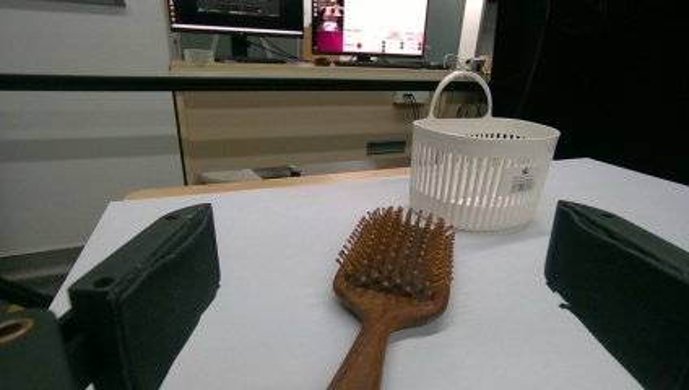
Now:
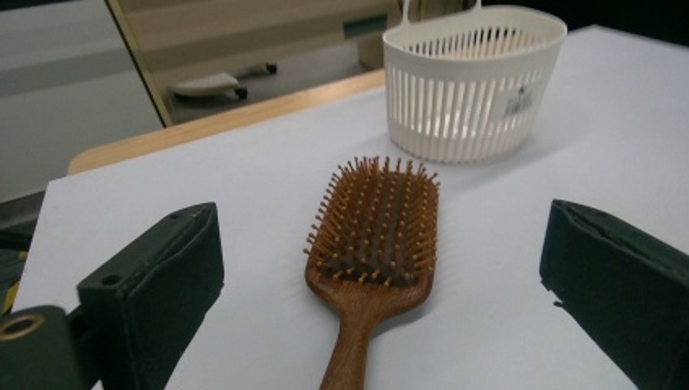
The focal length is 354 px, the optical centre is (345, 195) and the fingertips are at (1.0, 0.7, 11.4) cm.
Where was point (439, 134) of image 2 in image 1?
[455, 201]
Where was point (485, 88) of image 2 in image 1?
[494, 164]
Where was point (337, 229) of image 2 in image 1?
[365, 251]
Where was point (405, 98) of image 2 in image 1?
[427, 169]
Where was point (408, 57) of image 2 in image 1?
[432, 134]
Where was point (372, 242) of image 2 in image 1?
[396, 263]
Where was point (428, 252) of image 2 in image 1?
[444, 276]
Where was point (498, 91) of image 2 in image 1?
[505, 168]
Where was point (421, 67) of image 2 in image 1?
[442, 142]
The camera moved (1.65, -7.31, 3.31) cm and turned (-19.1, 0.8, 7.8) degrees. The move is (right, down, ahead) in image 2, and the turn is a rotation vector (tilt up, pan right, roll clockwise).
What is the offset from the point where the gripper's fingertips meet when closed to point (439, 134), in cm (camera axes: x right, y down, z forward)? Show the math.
In image 1: (455, 201)
Lens distortion: small
Corrected for the turn = (455, 201) rotated by (19.1, -0.8, -7.8) degrees = (447, 64)
Parallax in y = 64 - 134 = -70 px
Pixels from centre = 64 - 195 = -131 px
Depth = (focal length * move down - pixels from centre * move ahead) / parallax = (354 * (-7.31) - (-131) * 3.31) / (-70) = (-2587.74 - (-433.61)) / (-70) = -2154.13 / (-70) = 30.8 cm
Right of the camera = (x - centre x) * depth / focal length = (439 - 345) * 30.8 / 354 = 8.2 cm
Down from the camera = (y - centre y) * depth / focal length = (134 - 195) * 30.8 / 354 = -5.3 cm
Offset = (right, down, depth) - fingertips = (8.2, -5.3, 30.8) - (1.0, 0.7, 11.4) = (7.2, -6.0, 19.4) cm
Is that point where the fingertips would close? no
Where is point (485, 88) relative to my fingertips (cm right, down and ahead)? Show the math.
In image 1: (494, 164)
Lens distortion: small
Corrected for the turn = (494, 164) rotated by (19.1, -0.8, -7.8) degrees = (488, 15)
Parallax in y = 15 - 88 = -73 px
Pixels from centre = 15 - 195 = -180 px
Depth = (focal length * move down - pixels from centre * move ahead) / parallax = (354 * (-7.31) - (-180) * 3.31) / (-73) = (-2587.74 - (-595.8)) / (-73) = -1991.94 / (-73) = 27.3 cm
Right of the camera = (x - centre x) * depth / focal length = (485 - 345) * 27.3 / 354 = 10.8 cm
Down from the camera = (y - centre y) * depth / focal length = (88 - 195) * 27.3 / 354 = -8.3 cm
Offset = (right, down, depth) - fingertips = (10.8, -8.3, 27.3) - (1.0, 0.7, 11.4) = (9.8, -9.0, 15.9) cm
Is that point where the fingertips would close? no
